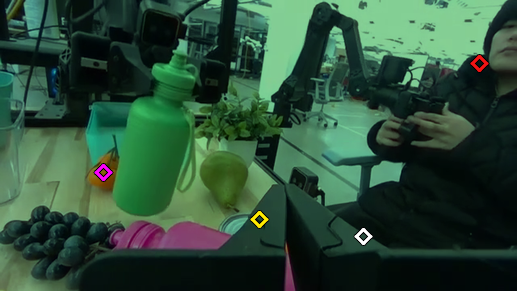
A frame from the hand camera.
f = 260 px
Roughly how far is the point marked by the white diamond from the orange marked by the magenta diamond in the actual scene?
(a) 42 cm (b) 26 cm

a

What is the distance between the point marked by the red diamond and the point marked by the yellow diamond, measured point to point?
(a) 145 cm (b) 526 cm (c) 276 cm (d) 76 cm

d

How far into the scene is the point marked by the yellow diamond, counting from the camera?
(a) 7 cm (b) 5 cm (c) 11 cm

a

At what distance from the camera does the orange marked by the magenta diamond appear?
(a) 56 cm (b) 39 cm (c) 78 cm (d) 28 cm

b

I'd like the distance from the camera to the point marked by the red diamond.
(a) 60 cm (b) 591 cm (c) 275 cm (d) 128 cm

a

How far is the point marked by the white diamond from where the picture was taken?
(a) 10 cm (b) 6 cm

b

